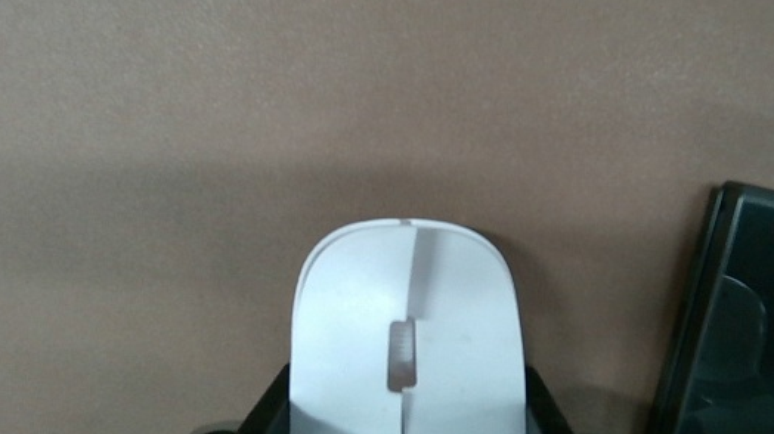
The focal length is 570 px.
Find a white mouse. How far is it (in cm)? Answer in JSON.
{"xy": [408, 371], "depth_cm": 12.6}
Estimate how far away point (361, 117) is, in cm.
14.6
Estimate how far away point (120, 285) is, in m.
0.153
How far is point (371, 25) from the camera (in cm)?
14.4
